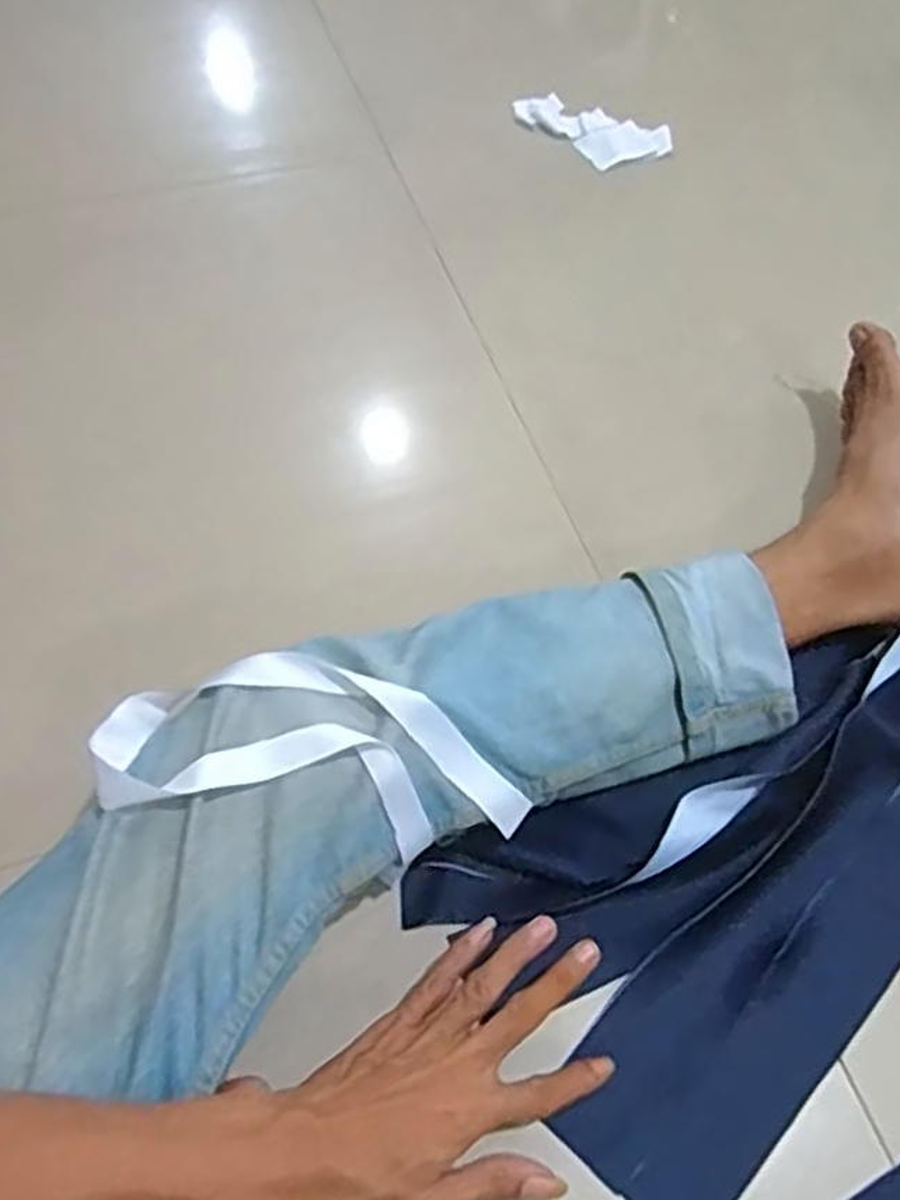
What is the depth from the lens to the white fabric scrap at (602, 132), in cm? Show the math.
Edge pixels: (511, 107), (672, 152)
True size parallel to the image plane ≈ 17.1 cm
Apparent size = sqrt((672 - 511)^2 + (152 - 107)^2) = 167 px
Focal length ≈ 940 px
Depth = focal length * true size / apparent size = 940 * 17.1 / 167 = 96.3 cm
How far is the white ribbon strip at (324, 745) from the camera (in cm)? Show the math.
Edge pixels: (103, 720), (531, 807)
True size parallel to the image plane ≈ 22.6 cm
Apparent size = sqrt((531 - 103)^2 + (807 - 720)^2) = 437 px
Depth = focal length * true size / apparent size = 940 * 22.6 / 437 = 48.6 cm
